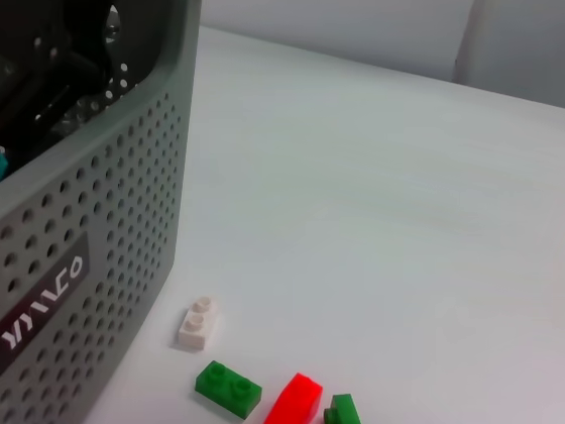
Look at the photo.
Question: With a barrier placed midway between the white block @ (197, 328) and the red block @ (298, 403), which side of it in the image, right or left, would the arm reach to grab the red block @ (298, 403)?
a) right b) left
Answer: a) right

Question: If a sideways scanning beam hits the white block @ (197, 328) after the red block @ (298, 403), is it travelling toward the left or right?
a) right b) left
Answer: b) left

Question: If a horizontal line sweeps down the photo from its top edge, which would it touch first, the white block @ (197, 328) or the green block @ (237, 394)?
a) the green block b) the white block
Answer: b) the white block

